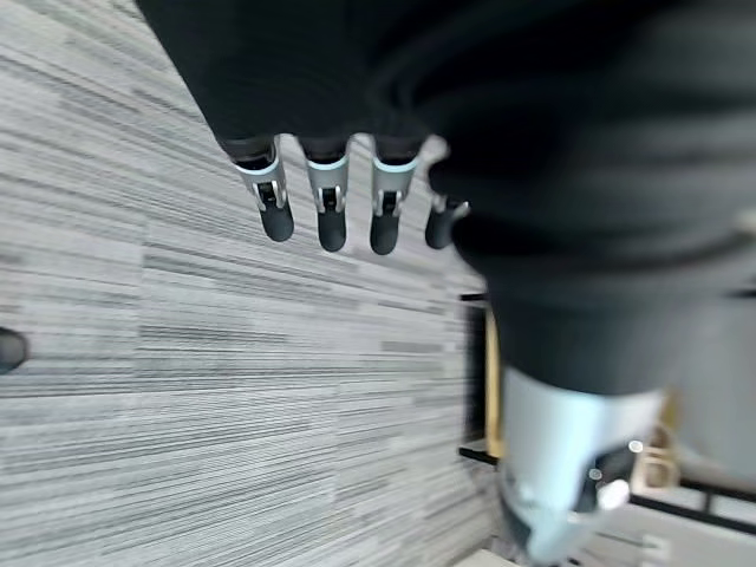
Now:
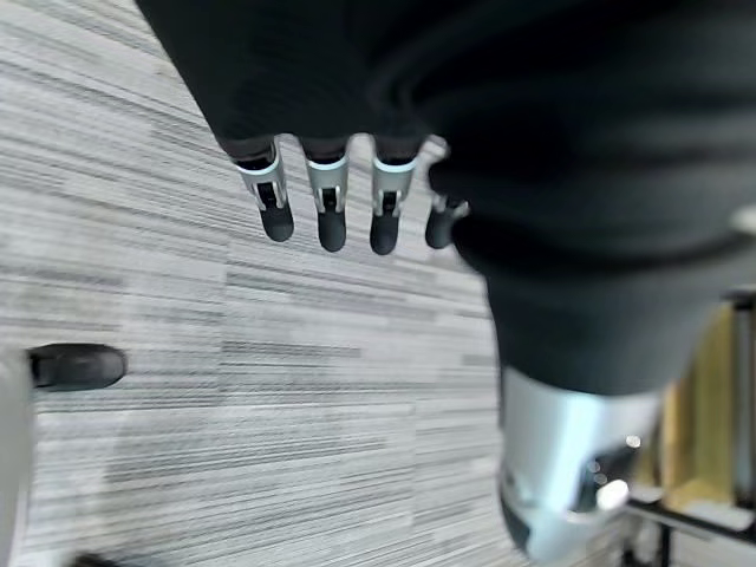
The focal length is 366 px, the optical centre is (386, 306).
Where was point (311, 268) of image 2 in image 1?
[235, 254]
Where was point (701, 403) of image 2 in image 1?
hidden
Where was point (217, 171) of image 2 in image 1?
[134, 149]
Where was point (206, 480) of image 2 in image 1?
[121, 468]
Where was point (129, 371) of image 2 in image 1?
[31, 356]
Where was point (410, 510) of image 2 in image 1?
[333, 488]
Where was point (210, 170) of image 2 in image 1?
[126, 147]
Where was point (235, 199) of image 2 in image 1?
[154, 179]
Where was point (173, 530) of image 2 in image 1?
[85, 522]
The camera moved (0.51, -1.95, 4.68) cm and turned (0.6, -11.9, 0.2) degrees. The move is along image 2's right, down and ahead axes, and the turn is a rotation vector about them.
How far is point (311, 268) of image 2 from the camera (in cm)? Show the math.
Match in image 1: (235, 254)
Lens distortion: small
Without the rotation = (235, 254) rotated by (-0.6, 11.9, -0.2) degrees = (318, 261)
Disparity in x = 318 - 311 = 7 px, too small to triangulate
Depth ~ 69.9 cm
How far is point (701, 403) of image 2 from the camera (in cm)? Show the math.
Match in image 1: hidden, so can't triangulate
Depth ~ 92.2 cm
